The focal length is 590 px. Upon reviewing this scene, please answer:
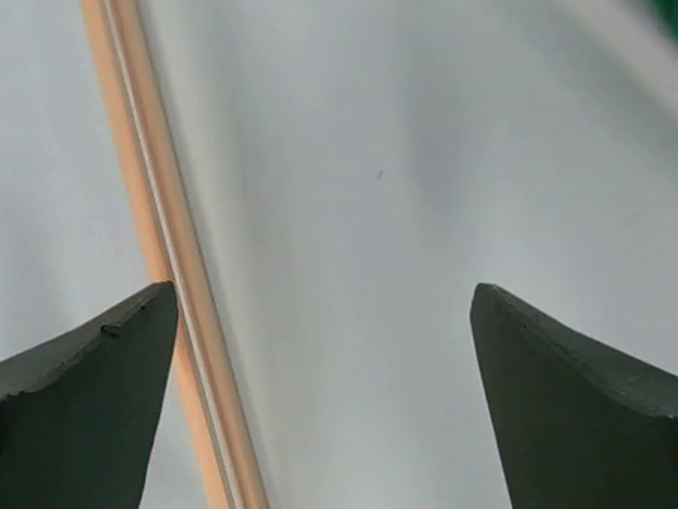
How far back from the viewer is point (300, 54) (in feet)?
1.125

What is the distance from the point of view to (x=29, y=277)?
0.440 m

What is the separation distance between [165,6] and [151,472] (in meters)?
0.323

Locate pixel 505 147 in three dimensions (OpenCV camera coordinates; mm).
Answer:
(89, -57, 312)

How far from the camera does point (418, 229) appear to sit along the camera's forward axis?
0.334m

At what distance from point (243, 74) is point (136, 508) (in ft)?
0.938

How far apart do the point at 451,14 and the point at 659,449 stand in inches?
11.33

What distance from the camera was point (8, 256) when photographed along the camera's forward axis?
44.5cm

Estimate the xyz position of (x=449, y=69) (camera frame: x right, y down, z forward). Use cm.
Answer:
(6.0, -10.1, 31.6)

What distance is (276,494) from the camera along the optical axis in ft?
1.284

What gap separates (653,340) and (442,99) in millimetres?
166

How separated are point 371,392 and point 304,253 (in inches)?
3.68

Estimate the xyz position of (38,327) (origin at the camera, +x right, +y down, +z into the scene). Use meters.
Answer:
(-0.230, 0.055, 0.444)

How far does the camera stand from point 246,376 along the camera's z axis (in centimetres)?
38.5

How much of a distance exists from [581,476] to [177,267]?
0.300 meters

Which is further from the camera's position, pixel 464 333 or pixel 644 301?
pixel 464 333

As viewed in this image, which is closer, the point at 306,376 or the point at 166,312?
the point at 166,312

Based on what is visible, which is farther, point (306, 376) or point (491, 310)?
point (306, 376)

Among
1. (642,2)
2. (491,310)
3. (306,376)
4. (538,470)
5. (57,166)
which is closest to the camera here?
(538,470)

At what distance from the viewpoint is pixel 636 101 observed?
0.288m

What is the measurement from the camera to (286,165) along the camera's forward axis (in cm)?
35.5

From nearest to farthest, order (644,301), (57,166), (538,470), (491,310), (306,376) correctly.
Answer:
(538,470) < (491,310) < (644,301) < (306,376) < (57,166)

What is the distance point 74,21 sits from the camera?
39.4cm
